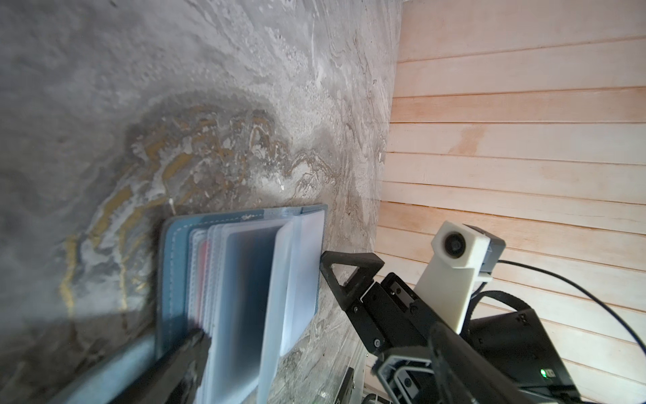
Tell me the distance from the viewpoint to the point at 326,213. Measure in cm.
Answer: 23.1 cm from the camera.
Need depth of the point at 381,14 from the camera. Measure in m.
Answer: Maybe 0.315 m.
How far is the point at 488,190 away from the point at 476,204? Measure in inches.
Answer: 1.5 in or so.
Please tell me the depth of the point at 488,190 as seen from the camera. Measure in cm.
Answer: About 51.0 cm from the camera.
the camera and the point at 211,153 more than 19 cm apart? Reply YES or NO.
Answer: NO.
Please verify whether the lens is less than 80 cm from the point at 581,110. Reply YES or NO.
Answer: YES.
